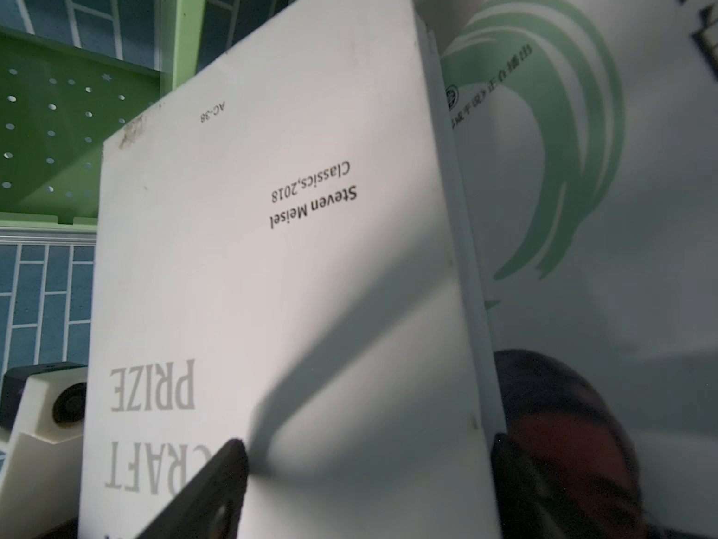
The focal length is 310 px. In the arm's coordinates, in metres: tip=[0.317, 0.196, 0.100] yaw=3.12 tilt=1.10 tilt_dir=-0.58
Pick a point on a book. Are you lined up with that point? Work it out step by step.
Book: pixel (288, 327)
Going straight down, the gripper lands at: (359, 453)
Offset right in the image: about -0.010 m
Offset up in the image: about 0.036 m
Image right, in the arm's axes = (cos(yaw), sin(yaw)) = (cos(3.12), sin(3.12)) = (-1.000, 0.022)
Image up, in the arm's axes = (-sin(yaw), cos(yaw)) = (-0.022, -1.000)
Move = offset right * image right + offset up * image up = -0.010 * (-1.000, 0.022) + 0.036 * (-0.022, -1.000) = (0.009, -0.036) m
Target = tip + move = (0.317, 0.196) + (0.009, -0.036) = (0.326, 0.160) m
Distance to move = sqrt(0.009^2 + (-0.036)^2) = 0.037 m
Lined up (within 0.02 m)? 0.037 >= 0.02, so no
